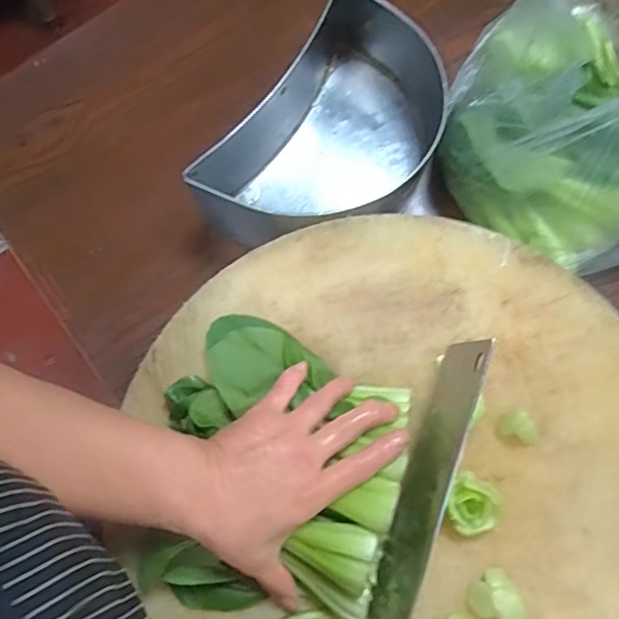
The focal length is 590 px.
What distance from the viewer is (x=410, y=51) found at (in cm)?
56.6

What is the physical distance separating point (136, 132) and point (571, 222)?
0.402m

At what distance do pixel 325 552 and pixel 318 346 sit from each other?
5.68 inches

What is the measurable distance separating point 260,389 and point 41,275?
0.849 ft

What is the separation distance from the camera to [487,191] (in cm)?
49.7

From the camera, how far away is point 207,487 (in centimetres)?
33.5

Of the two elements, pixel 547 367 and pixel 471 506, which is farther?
pixel 547 367

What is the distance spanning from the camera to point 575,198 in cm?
46.1

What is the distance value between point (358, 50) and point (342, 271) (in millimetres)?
260

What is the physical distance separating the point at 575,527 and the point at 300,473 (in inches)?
7.73

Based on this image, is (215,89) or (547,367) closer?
(547,367)

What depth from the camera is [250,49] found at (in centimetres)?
59.6

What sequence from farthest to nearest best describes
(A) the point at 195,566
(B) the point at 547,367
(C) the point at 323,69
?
(C) the point at 323,69
(B) the point at 547,367
(A) the point at 195,566

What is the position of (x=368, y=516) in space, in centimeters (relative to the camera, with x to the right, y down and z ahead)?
(3.6, 12.7, 35.9)

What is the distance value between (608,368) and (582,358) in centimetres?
1.9

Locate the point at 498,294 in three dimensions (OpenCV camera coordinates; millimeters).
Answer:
(141, -11, 442)

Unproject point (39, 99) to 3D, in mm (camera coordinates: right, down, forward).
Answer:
(-268, -208, 578)

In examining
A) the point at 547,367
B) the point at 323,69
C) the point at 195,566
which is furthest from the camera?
the point at 323,69

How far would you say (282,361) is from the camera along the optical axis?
0.409 metres

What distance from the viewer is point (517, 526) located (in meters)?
0.402

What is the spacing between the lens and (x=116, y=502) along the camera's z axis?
0.312 m

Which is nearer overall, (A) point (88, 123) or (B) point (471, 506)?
(B) point (471, 506)

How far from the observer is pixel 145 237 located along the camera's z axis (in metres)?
0.540
